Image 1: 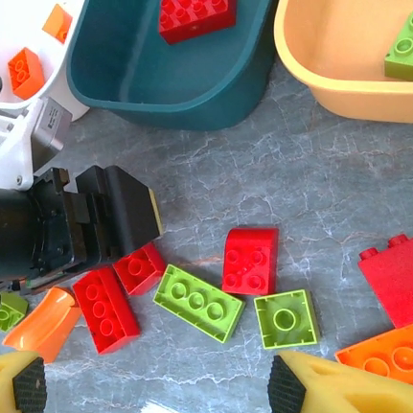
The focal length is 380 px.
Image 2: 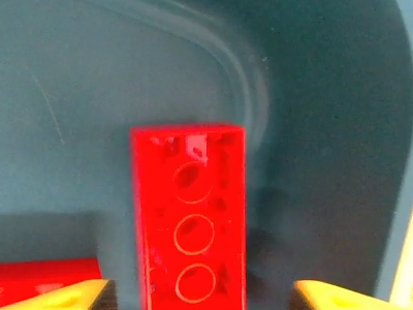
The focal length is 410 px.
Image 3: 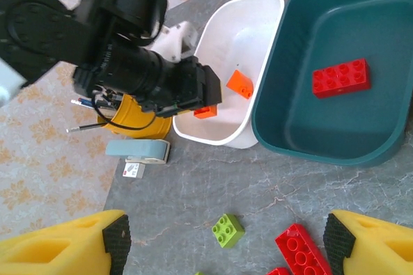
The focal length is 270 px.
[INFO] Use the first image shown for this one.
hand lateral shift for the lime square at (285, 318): 8.0 cm to the right
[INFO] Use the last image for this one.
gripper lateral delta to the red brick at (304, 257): 8.3 cm to the right
